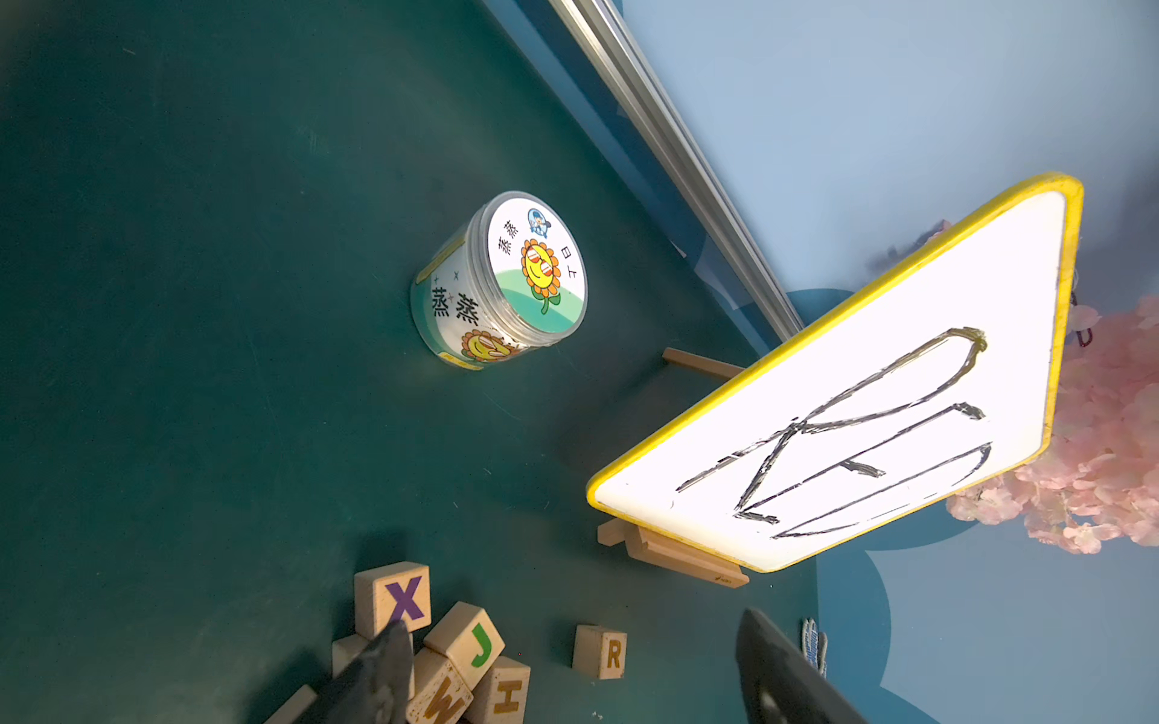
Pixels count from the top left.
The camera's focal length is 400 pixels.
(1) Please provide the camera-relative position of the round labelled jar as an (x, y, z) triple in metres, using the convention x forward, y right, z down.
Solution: [0.212, -0.037, -0.051]
